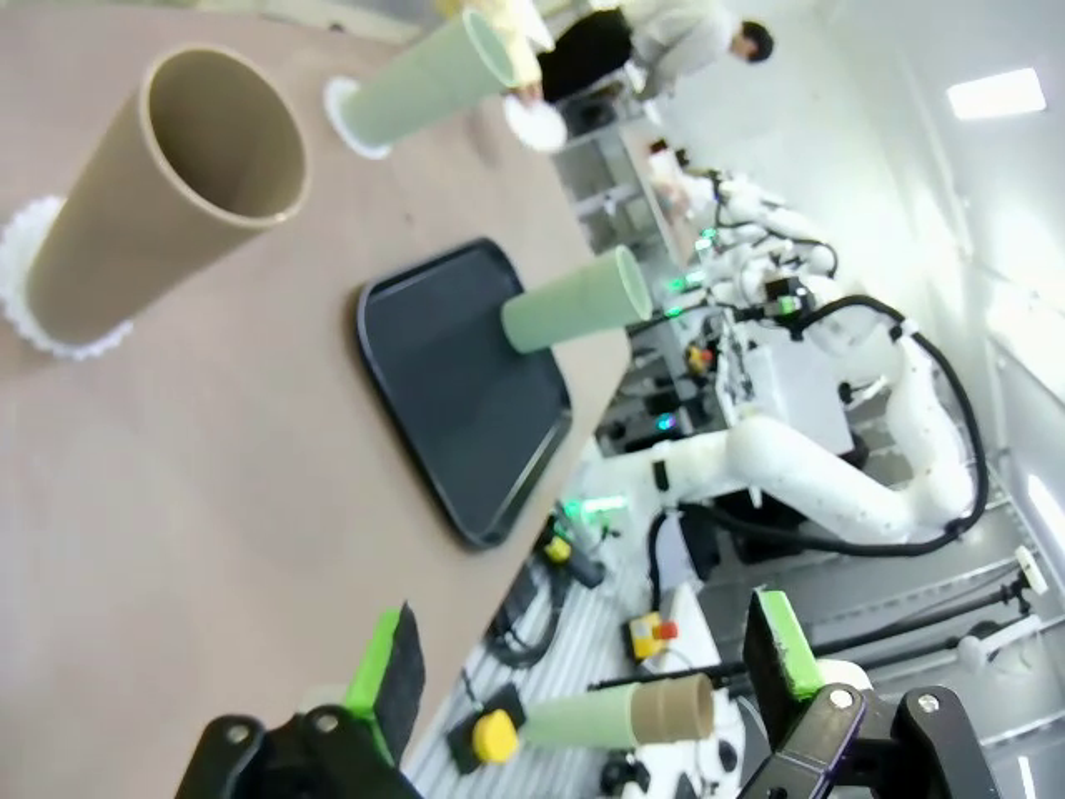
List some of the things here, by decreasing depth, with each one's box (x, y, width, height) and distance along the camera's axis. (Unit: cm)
- light green cup: [521, 684, 118, 65], 70.3 cm
- brown paper cup: [632, 674, 82, 70], 67.0 cm
- yellow push button: [473, 709, 46, 55], 64.1 cm
- light green cup: [501, 246, 151, 107], 63.8 cm
- black tray: [356, 240, 216, 309], 61.1 cm
- white paper doily: [323, 77, 68, 83], 53.5 cm
- light green cup: [338, 8, 178, 140], 47.1 cm
- brown paper cup: [27, 47, 283, 299], 24.3 cm
- white paper doily: [0, 196, 133, 165], 23.4 cm

